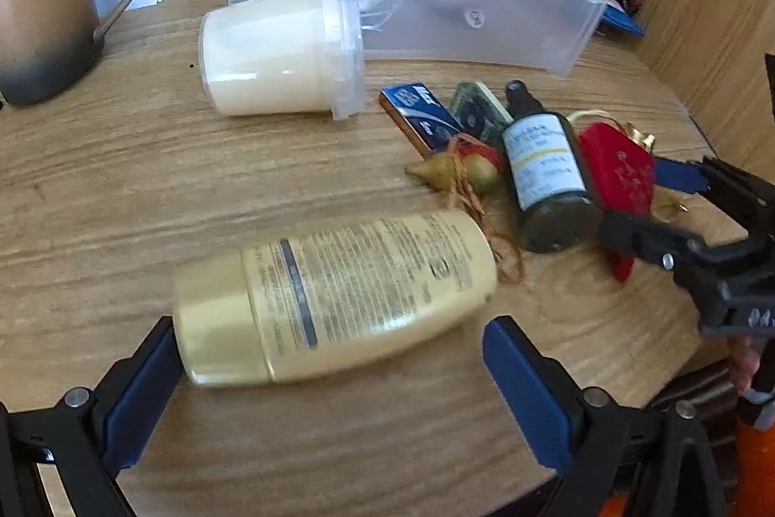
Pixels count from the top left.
So to get the tan lotion bottle at (325, 301) to the brown mug, are we moving it closer to the camera or farther from the camera? -> Farther.
Compared with the dark pump bottle at (556, 213), which side is the tan lotion bottle at (325, 301) on in the image, left or right? -> Left.
Toward which side of the frame must the tan lotion bottle at (325, 301) be moved to get to the brown mug? Say left or right. -> Left.
if the fingers only open to 83 mm, is the tan lotion bottle at (325, 301) narrow enough for them? Yes or no? -> Yes.
